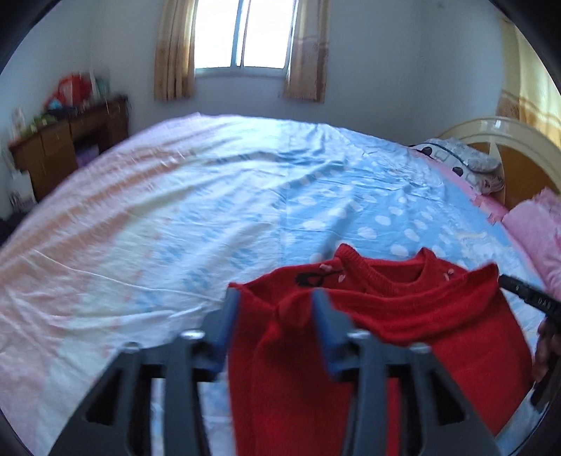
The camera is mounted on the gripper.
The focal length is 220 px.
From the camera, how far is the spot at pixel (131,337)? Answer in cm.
12.8 cm

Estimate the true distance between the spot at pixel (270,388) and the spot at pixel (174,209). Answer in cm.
23.9 cm

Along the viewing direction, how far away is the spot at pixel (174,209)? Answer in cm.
26.0 cm

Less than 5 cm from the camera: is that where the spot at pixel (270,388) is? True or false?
False

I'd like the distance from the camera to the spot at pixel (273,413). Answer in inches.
3.7 in

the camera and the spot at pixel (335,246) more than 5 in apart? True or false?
True

